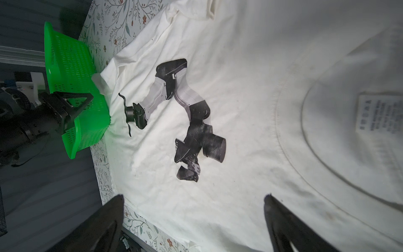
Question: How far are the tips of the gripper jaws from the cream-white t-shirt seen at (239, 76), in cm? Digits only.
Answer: 14.4

